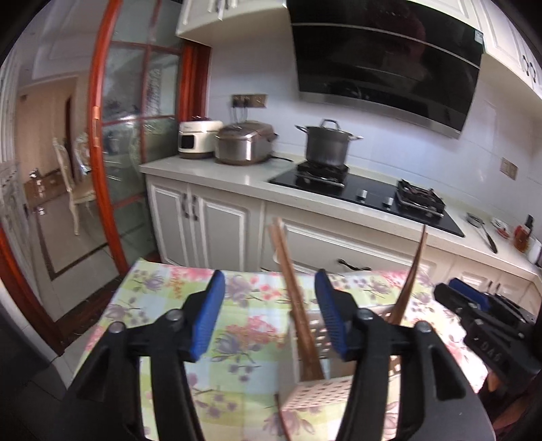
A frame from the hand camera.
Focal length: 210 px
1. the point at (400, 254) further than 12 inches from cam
yes
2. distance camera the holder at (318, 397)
17.0 centimeters
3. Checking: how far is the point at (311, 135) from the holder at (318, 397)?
85.8 centimeters
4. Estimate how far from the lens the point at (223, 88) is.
122.6 centimeters
